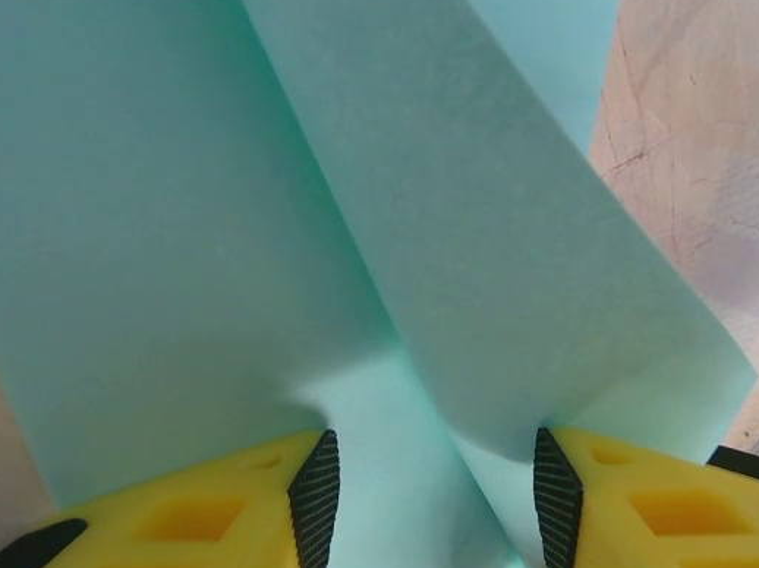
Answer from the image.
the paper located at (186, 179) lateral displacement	3 cm left.
